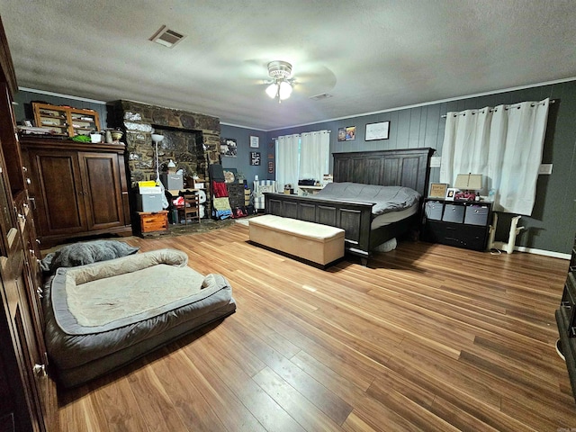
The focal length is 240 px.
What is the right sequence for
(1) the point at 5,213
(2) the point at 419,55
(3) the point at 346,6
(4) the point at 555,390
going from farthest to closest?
(2) the point at 419,55, (3) the point at 346,6, (4) the point at 555,390, (1) the point at 5,213

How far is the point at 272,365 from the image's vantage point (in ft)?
5.13

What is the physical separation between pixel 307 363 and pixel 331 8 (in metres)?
2.56

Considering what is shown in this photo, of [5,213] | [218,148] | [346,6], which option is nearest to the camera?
[5,213]

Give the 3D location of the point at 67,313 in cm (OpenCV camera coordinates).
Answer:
(-143, 63, 158)

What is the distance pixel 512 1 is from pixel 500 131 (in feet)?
8.19

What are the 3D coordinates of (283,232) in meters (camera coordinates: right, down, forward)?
(-0.07, 0.23, 3.44)

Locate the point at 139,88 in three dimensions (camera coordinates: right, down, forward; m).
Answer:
(-2.27, -1.95, 3.74)

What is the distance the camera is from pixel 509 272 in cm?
298

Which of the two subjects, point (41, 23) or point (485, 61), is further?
point (485, 61)

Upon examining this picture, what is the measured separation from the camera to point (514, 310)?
219 centimetres

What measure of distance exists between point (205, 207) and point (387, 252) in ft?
14.0

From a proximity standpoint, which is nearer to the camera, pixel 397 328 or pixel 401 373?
pixel 401 373

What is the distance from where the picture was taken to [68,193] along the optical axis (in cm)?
388

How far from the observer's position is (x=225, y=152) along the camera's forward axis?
21.3 feet

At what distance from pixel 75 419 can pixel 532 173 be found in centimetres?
528

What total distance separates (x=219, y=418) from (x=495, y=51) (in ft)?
12.5

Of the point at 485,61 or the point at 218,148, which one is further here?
the point at 218,148

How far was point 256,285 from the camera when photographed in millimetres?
2613

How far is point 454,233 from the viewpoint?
13.0 ft

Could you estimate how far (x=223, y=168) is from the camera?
21.4 feet

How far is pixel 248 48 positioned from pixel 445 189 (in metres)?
3.78

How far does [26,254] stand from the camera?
1.43m
